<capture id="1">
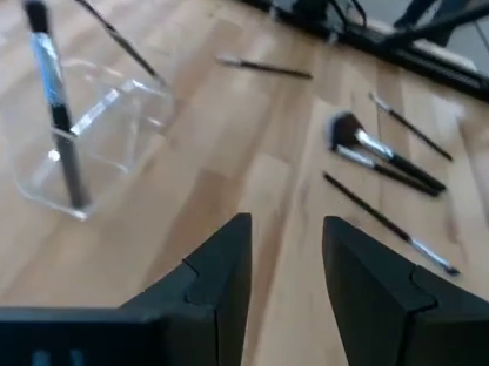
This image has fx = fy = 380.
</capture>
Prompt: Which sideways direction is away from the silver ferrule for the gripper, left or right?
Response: left

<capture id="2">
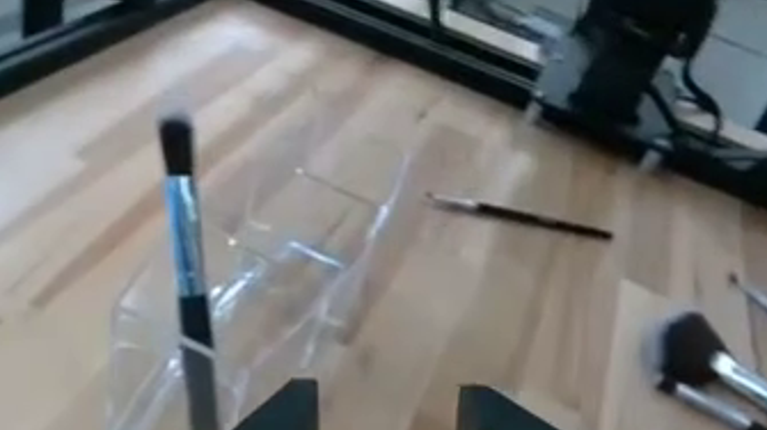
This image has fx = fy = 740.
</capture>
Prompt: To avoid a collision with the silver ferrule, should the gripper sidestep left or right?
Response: right

